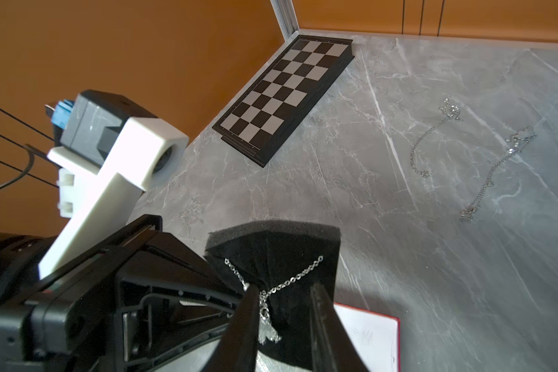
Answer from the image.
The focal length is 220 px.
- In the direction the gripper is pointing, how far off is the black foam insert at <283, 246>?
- approximately 2.7 cm
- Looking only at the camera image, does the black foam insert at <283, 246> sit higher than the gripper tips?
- yes
